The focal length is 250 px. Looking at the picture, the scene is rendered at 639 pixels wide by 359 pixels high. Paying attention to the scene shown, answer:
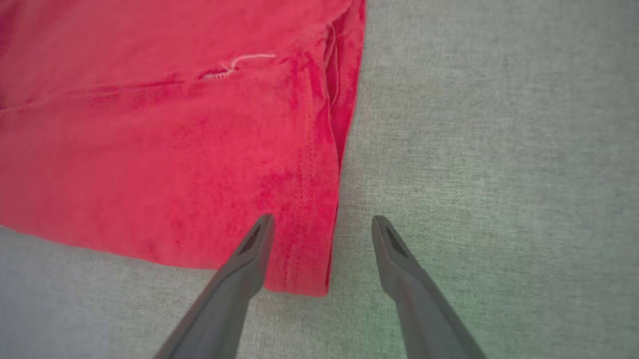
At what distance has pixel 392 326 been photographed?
11.0cm

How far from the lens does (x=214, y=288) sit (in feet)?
0.23

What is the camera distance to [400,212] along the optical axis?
11.6 cm

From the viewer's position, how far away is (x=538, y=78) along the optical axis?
4.60 inches

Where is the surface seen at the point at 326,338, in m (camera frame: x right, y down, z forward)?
(0.004, 0.076, 0.115)

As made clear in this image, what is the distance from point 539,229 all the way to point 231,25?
195mm

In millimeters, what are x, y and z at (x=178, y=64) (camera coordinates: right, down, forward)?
(-85, -70, 148)

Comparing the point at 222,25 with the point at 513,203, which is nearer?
the point at 513,203

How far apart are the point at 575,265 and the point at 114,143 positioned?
24.8 centimetres

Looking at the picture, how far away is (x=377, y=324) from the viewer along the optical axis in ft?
0.37

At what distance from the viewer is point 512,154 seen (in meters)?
0.11

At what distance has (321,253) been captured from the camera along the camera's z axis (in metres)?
0.12

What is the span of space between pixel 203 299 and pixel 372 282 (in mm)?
76

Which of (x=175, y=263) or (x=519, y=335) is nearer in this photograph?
(x=519, y=335)

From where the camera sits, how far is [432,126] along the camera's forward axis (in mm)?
120

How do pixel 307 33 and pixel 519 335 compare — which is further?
pixel 307 33

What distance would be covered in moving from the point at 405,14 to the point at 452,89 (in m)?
0.05

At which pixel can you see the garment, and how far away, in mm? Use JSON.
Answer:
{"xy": [174, 139], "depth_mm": 140}
